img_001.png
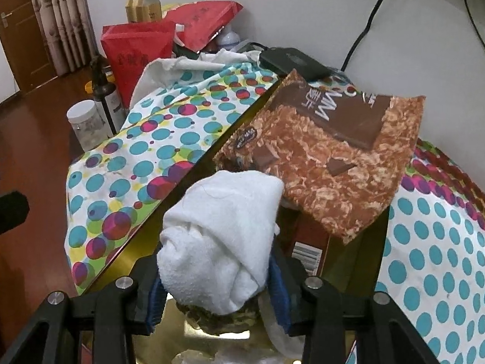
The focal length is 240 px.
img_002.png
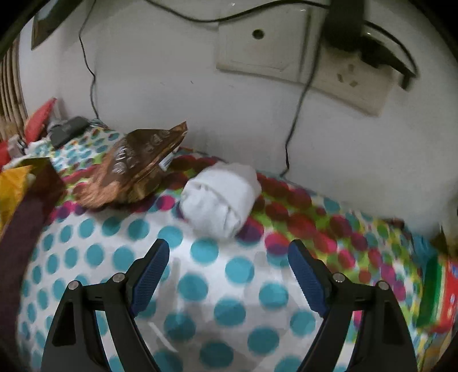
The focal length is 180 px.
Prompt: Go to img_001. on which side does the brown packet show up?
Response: right

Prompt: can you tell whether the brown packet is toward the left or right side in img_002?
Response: left

